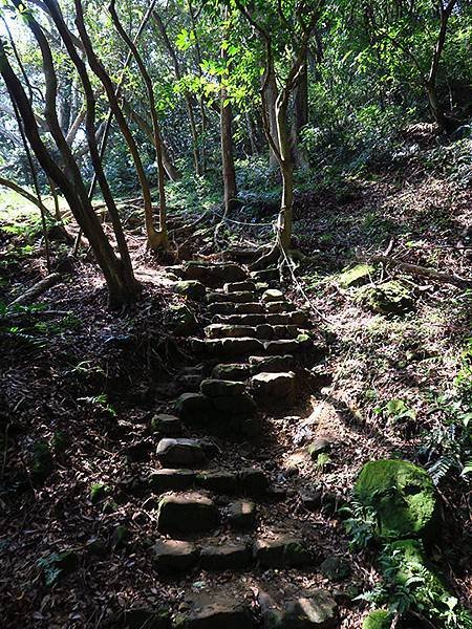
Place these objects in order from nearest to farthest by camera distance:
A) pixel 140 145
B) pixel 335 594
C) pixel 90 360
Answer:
pixel 335 594, pixel 90 360, pixel 140 145

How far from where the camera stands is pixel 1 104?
52.5 feet

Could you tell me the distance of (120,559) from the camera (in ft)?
9.18

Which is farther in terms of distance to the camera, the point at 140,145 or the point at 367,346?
the point at 140,145

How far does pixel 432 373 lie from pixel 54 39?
15.7 meters

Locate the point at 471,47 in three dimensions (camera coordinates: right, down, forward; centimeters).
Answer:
(559, -634, 973)

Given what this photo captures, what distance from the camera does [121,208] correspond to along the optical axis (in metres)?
11.2

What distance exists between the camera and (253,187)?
39.0ft

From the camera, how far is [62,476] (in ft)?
10.6

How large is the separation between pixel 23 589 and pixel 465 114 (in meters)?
11.0

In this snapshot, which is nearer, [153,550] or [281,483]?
[153,550]

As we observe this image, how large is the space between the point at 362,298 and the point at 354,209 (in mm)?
3658

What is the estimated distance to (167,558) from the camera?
2.79m

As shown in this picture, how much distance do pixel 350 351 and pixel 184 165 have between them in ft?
48.2

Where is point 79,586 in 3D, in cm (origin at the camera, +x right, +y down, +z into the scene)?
(-98, 171, 258)

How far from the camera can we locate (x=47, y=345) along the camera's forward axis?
4.34m

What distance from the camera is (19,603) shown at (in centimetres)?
245

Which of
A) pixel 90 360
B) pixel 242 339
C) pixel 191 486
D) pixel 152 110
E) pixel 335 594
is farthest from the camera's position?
pixel 152 110

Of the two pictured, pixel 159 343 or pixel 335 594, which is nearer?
pixel 335 594

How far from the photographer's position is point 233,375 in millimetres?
4734

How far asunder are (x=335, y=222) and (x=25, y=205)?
295 inches

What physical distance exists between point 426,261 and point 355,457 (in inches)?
134

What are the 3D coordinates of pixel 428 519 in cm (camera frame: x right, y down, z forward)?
(133, 142, 284)
